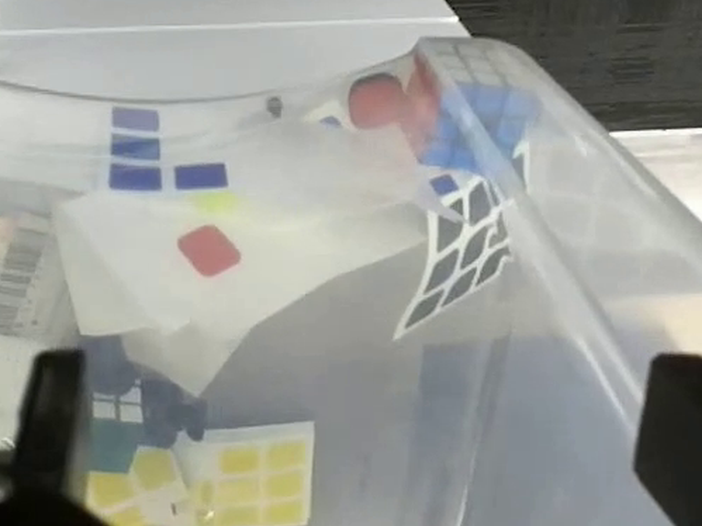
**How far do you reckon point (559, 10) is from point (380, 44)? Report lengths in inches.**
30.1 inches

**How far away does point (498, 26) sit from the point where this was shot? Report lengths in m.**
1.413 meters

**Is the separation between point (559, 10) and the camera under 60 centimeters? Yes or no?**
no

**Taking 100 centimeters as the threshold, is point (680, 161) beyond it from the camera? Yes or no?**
yes

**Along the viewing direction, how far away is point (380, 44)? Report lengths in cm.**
71.9 centimeters

